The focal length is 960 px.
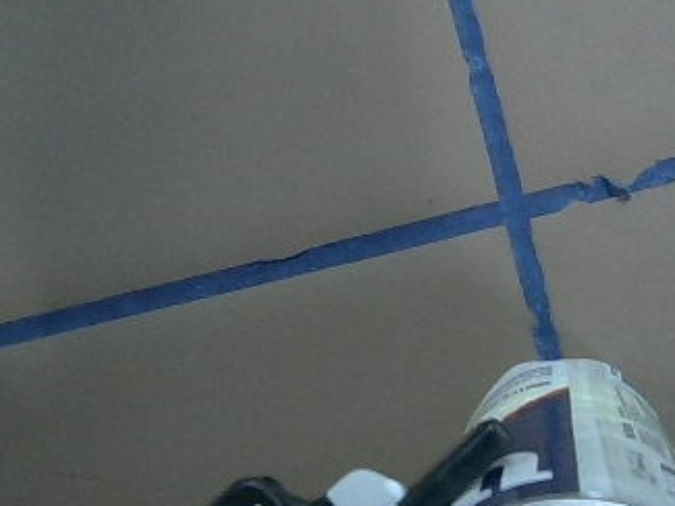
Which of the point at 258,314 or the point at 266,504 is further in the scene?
the point at 258,314

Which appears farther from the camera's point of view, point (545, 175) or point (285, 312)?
point (285, 312)

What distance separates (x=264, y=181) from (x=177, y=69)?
2.40 inches

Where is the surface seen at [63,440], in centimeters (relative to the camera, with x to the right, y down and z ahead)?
(-11.4, 7.9, 42.3)

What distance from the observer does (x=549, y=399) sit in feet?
0.83

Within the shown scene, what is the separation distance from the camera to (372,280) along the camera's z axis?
0.39m

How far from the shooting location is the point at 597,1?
0.37 metres

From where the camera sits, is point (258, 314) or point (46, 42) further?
point (46, 42)

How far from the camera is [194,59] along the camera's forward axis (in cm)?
41.2

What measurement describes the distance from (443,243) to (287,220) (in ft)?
0.21

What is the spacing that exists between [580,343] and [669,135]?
0.09 meters

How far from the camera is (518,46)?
378 millimetres

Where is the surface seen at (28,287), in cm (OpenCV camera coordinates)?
(-13.0, 1.4, 42.9)

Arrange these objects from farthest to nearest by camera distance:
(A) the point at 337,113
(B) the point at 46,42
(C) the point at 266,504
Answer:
(B) the point at 46,42 > (A) the point at 337,113 > (C) the point at 266,504

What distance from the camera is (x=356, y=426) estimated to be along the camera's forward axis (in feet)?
1.29

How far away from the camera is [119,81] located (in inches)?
16.55

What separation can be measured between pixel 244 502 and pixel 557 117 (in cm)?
22.9

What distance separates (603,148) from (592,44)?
4.2 centimetres

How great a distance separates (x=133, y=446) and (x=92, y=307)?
0.200 feet

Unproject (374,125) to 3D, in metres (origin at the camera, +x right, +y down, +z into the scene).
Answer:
(0.015, -0.052, 0.393)

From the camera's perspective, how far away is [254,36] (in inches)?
15.99

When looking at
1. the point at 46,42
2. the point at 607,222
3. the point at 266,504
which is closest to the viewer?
the point at 266,504

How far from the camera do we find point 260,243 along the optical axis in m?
0.40
